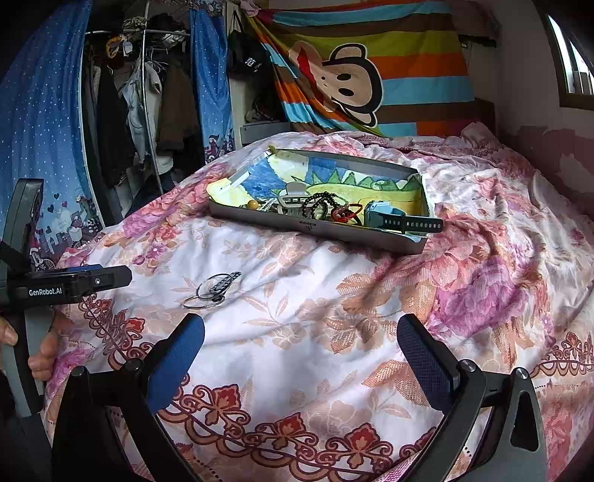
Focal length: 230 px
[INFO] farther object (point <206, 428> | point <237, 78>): point <237, 78>
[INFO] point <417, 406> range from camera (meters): 0.110
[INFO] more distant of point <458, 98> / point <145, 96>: point <458, 98>
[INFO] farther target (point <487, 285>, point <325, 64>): point <325, 64>
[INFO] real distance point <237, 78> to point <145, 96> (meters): 0.708
